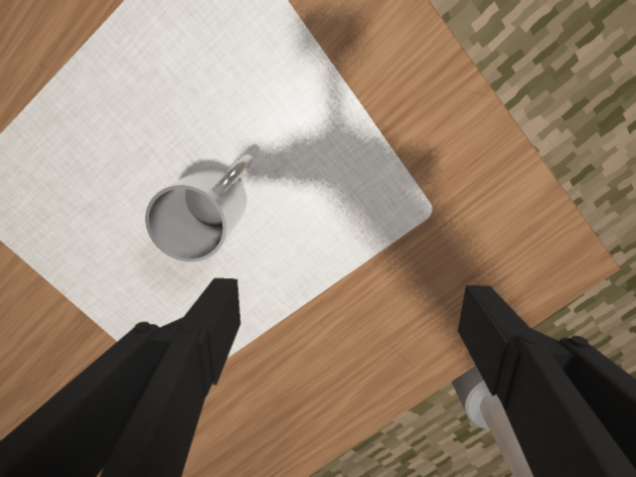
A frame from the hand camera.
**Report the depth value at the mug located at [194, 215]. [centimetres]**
Close to 39.2 centimetres.

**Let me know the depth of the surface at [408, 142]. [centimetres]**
That's 36.9 centimetres.

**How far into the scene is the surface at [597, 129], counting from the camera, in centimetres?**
Close to 99.5 centimetres.

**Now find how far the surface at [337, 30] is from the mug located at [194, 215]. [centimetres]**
Estimated: 23.0 centimetres.

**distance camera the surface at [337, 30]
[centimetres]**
Roughly 33.5 centimetres from the viewpoint.

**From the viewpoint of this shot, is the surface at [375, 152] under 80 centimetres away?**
yes

